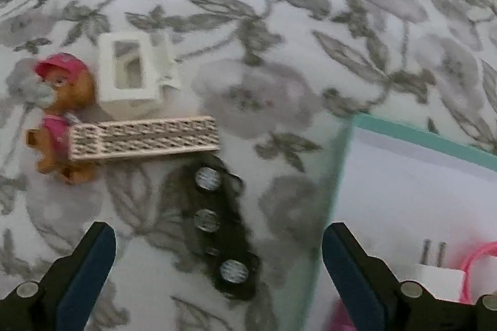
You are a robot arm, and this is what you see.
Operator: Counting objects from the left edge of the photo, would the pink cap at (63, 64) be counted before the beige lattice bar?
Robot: Yes
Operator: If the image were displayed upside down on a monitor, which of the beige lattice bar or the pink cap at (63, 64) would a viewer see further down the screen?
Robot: The pink cap
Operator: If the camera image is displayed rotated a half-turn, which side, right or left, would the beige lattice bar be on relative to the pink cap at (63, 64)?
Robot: Left
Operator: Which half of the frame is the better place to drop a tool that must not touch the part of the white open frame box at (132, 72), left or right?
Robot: Right
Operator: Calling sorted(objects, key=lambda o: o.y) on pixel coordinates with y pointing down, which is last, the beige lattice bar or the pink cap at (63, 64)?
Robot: The beige lattice bar
